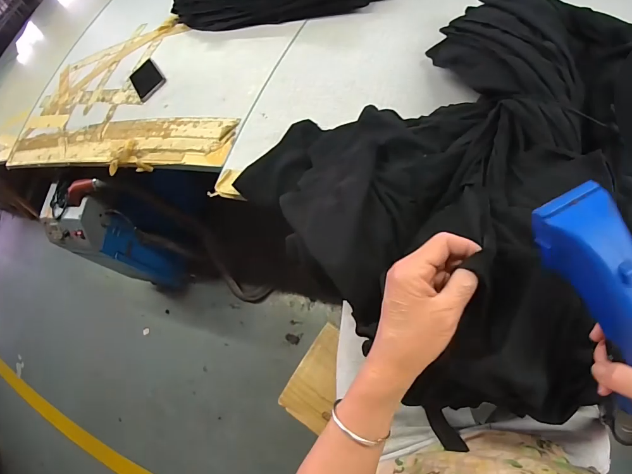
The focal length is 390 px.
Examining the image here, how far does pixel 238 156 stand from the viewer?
671 mm

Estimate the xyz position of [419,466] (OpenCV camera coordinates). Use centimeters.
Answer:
(9.7, 24.0, 34.6)

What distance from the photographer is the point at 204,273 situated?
1.498m

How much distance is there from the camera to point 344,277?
0.408 m

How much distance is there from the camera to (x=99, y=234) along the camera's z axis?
1110 mm

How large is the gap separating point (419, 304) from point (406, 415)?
10.63 inches

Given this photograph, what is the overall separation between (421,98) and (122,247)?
3.507 ft

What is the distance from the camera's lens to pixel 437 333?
27.2cm

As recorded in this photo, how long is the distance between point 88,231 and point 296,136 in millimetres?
848

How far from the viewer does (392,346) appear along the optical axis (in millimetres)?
281

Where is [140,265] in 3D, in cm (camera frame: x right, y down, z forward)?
(-68.9, 7.5, 138.9)

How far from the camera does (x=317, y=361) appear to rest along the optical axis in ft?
2.113

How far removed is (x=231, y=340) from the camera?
1431 millimetres

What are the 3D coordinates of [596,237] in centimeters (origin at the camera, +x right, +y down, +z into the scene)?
(17.0, -0.6, 19.4)

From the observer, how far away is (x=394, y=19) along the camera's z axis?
27.93 inches
